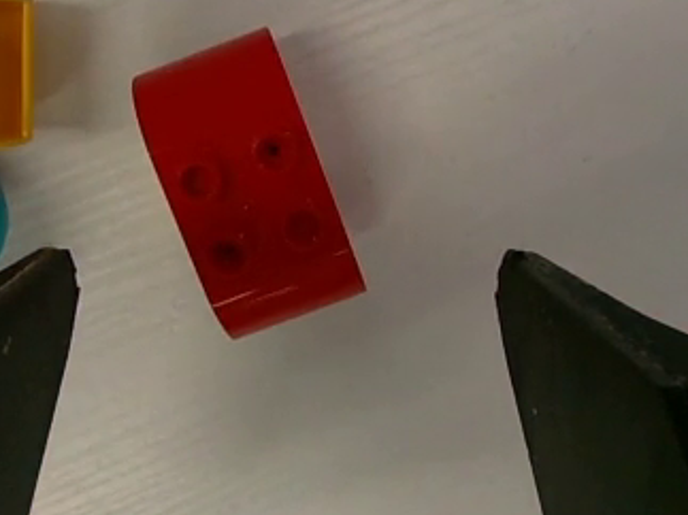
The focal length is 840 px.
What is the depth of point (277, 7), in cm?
19.8
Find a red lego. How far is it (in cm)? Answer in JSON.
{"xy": [220, 122], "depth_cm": 16.5}
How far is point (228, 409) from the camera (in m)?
0.212
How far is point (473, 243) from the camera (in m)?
0.208
